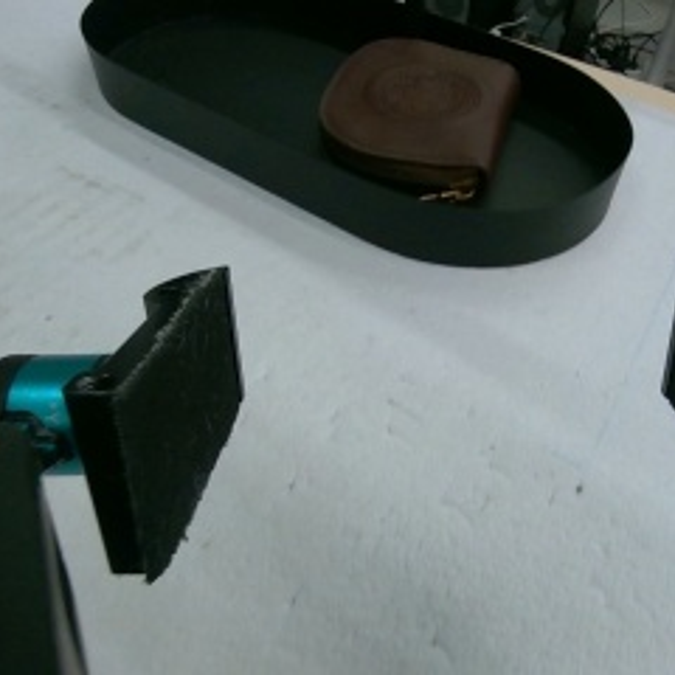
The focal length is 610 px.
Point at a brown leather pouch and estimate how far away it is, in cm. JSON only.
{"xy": [420, 97], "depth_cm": 28.3}
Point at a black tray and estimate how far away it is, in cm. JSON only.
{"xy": [212, 68], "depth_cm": 34.5}
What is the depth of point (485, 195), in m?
0.281
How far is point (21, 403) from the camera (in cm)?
8.0
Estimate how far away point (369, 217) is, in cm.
24.7
